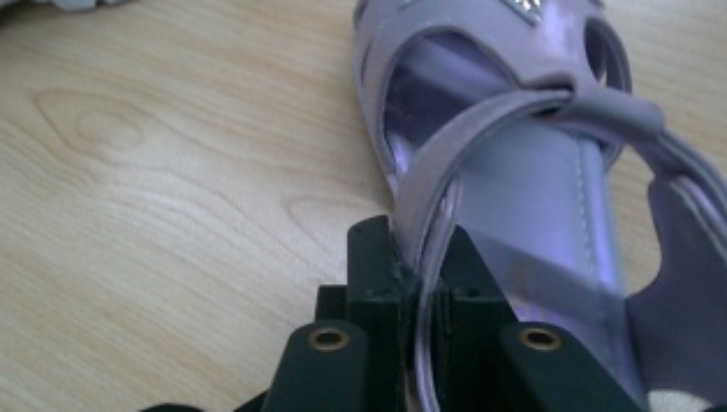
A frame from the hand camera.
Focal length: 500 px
Please give distance of pixel column 40, row 329 from pixel column 390, row 348. Report lengths in millimetres.
107
Distance of pixel column 320, row 119 from camera < 100 millimeters? (yes/no)
no
depth from camera for pixel column 695, row 121
Report lengths in millimetres.
158
